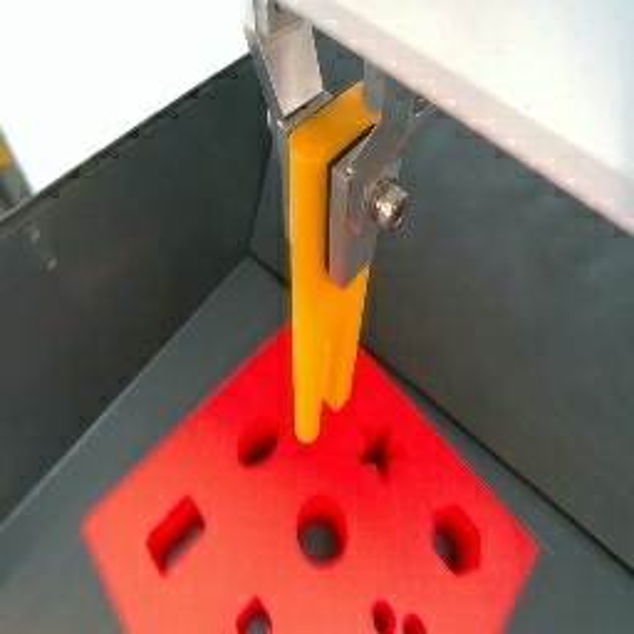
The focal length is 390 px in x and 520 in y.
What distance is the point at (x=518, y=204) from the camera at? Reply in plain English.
It's about 0.331 meters away.
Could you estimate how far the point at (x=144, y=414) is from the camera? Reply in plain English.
That's 0.357 meters.
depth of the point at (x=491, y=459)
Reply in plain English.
Approximately 0.353 meters.
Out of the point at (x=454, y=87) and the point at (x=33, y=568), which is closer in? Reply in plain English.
Pretty sure it's the point at (x=454, y=87).
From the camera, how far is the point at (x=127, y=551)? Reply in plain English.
Around 0.258 meters.
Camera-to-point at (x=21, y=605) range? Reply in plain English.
0.283 meters.
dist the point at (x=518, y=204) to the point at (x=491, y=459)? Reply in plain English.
Around 0.173 meters.
